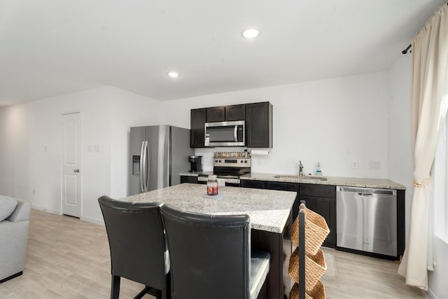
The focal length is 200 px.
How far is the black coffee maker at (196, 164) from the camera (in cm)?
414.8
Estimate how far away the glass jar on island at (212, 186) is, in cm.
190.8
